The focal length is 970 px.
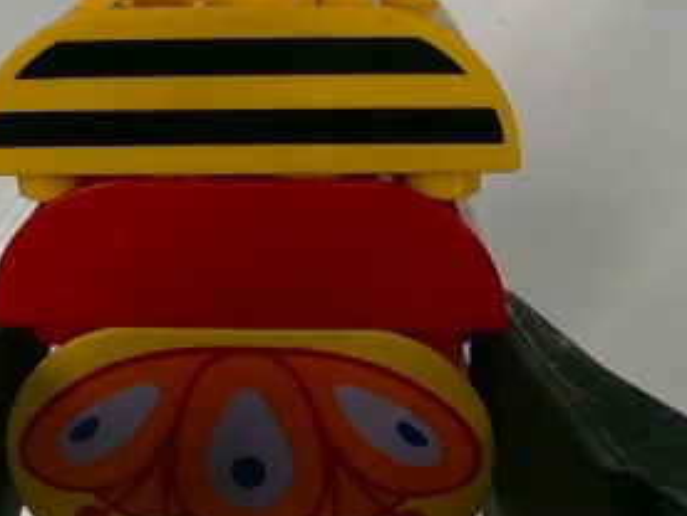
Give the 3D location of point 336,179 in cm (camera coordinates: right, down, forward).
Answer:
(-0.1, -0.9, 11.1)

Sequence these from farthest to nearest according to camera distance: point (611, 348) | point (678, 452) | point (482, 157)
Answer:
point (611, 348), point (482, 157), point (678, 452)

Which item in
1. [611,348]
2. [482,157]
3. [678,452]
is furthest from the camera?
[611,348]

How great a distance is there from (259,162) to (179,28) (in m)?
0.02

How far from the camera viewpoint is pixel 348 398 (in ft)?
0.40

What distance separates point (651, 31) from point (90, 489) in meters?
0.24

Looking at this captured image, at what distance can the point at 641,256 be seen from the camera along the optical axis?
11.74 inches

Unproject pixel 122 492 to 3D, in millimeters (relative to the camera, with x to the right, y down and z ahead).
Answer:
(-29, 30, 125)

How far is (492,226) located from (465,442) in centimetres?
18.1

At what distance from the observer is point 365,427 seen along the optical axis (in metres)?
0.12

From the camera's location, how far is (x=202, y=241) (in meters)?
0.11

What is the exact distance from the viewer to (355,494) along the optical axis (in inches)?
4.98

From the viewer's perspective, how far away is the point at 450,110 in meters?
0.11

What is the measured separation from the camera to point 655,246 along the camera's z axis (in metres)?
0.30

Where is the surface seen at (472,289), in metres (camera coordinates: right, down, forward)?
(0.015, 0.004, 0.117)

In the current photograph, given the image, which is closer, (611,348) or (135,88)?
(135,88)

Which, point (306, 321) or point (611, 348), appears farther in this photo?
point (611, 348)

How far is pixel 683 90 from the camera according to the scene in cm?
30.0

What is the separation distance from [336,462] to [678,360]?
19.9 cm

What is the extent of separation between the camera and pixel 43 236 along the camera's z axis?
0.11 metres

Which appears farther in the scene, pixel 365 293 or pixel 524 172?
pixel 524 172

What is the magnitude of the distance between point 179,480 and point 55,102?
5.1 centimetres

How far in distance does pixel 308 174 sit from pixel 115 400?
37 millimetres
